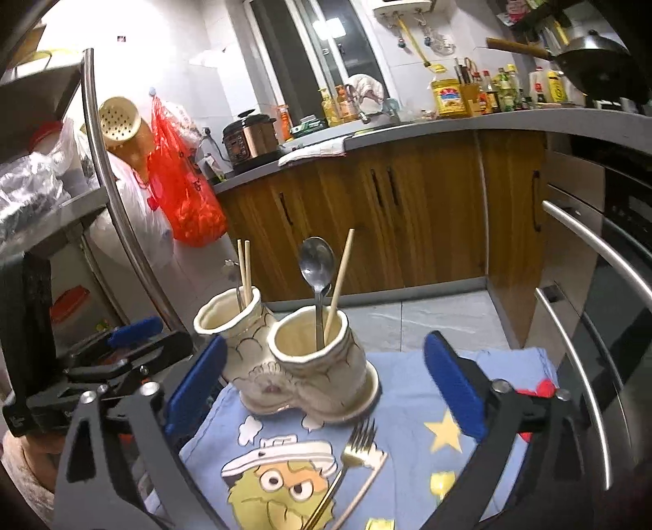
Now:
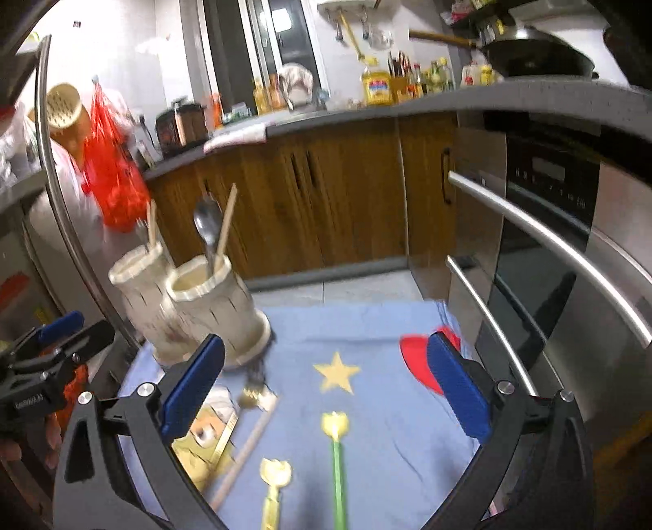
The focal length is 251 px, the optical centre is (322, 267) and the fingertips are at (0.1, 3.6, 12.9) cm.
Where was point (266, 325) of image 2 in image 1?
[375, 380]
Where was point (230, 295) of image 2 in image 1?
[346, 355]
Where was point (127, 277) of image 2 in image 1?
[218, 327]
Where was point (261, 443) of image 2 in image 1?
[365, 501]
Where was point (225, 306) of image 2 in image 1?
[341, 366]
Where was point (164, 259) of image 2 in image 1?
[263, 307]
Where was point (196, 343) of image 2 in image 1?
[301, 400]
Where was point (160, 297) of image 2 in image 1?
[259, 352]
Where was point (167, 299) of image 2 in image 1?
[270, 356]
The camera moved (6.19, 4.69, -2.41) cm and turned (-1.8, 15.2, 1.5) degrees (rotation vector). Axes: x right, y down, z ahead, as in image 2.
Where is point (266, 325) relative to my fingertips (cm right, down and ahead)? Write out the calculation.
Match in image 1: (375, 380)
Lens distortion: too large to triangulate
Depth by eye ≈ 30.7 cm
Right of the camera ≈ -7.2 cm
Down from the camera ≈ 7.4 cm
Offset = (right, down, depth) − fingertips = (-7.2, 7.4, 30.7) − (0.1, 3.6, 12.9) = (-7.3, 3.8, 17.8) cm
If I closed now, would that point be between the fingertips? no
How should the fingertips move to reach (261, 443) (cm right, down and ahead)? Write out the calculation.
Match in image 1: (365, 501)
Lens distortion: too large to triangulate
Depth by eye ≈ 19.2 cm
Right of the camera ≈ -5.9 cm
Down from the camera ≈ 16.9 cm
Offset = (right, down, depth) − fingertips = (-5.9, 16.9, 19.2) − (0.1, 3.6, 12.9) = (-6.0, 13.3, 6.3) cm
If I closed now, would that point be between the fingertips? no
